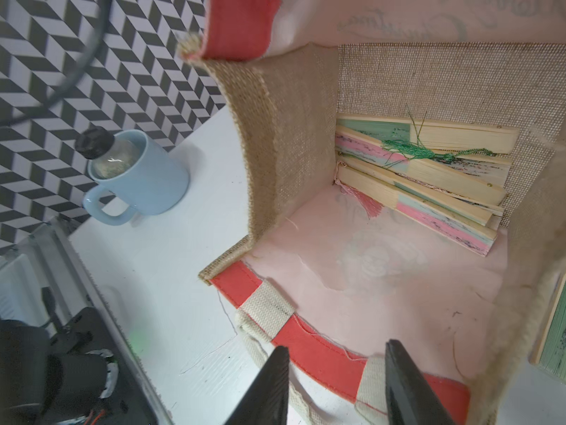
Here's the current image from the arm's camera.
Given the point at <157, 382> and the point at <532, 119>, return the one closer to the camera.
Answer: The point at <532, 119>.
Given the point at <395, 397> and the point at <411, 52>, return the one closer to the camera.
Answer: The point at <395, 397>.
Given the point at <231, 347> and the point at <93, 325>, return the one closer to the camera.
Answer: The point at <231, 347>.
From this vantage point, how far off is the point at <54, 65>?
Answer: 445mm.
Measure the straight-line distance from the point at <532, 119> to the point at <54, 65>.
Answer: 646mm.
